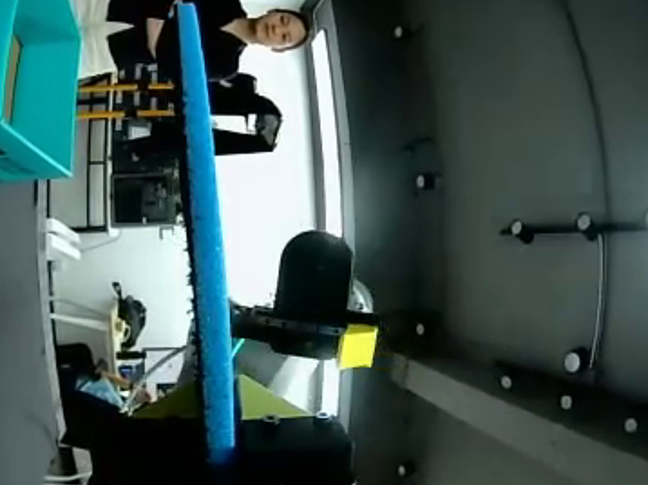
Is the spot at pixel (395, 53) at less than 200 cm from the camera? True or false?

False

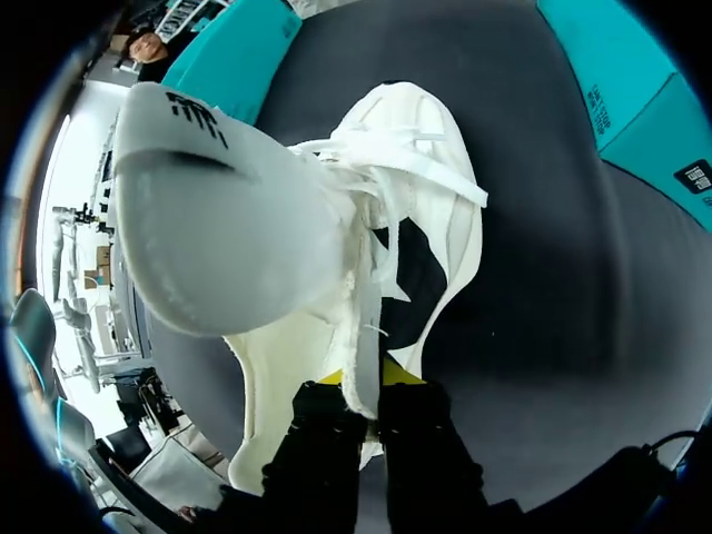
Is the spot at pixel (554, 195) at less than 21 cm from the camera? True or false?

True

